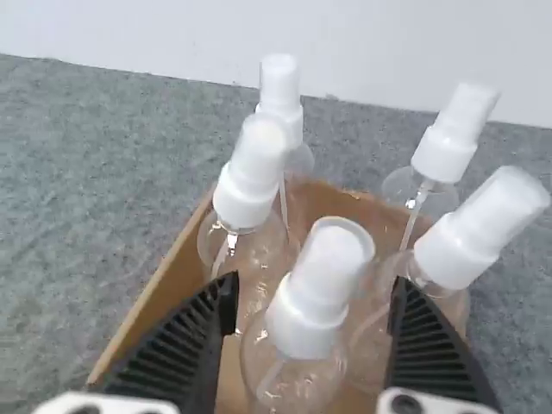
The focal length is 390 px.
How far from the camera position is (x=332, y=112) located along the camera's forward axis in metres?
0.429

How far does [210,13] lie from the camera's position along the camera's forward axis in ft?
1.295

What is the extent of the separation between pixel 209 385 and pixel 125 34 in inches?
16.99

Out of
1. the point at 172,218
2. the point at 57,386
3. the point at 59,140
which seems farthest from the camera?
the point at 59,140

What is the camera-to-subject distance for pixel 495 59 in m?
0.382

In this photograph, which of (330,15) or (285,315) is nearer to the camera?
(285,315)

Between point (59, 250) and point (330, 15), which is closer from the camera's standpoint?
point (59, 250)

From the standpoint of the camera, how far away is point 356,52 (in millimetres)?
400

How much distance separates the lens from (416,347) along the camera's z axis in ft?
0.301

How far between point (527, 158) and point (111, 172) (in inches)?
15.94

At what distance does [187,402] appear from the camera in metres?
0.083

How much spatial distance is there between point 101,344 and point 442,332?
230 millimetres

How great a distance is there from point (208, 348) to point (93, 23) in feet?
1.450

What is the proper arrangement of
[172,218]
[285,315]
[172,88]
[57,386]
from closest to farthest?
[285,315] → [57,386] → [172,218] → [172,88]

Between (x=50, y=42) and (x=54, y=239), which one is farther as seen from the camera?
(x=50, y=42)

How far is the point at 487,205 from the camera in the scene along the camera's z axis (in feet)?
0.463

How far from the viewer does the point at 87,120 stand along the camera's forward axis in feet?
1.301

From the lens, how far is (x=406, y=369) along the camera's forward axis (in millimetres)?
86

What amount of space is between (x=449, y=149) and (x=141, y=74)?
384 millimetres

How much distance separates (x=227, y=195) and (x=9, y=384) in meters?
0.198

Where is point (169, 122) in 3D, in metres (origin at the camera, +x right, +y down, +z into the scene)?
(-0.118, -0.087, 0.401)

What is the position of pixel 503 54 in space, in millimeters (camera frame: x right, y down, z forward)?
(213, -148, 378)

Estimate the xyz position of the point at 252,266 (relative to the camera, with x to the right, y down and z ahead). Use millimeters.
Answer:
(-16, 29, 191)
